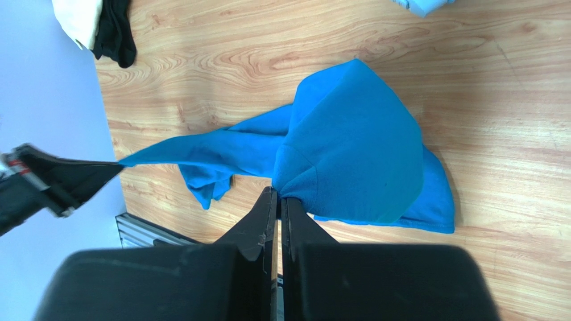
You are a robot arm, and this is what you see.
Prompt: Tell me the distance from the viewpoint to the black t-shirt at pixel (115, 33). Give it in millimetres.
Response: It's roughly 597 millimetres from the lens.

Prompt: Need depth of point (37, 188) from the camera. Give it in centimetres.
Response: It's roughly 35.8 centimetres from the lens.

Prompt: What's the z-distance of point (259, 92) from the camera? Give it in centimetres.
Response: Looks like 44.4 centimetres.

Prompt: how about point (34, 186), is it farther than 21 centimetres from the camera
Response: Yep

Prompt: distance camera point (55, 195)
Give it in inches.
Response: Its depth is about 15.0 inches.

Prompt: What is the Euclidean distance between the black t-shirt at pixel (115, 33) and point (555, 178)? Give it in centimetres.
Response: Somewhere around 74.4 centimetres.

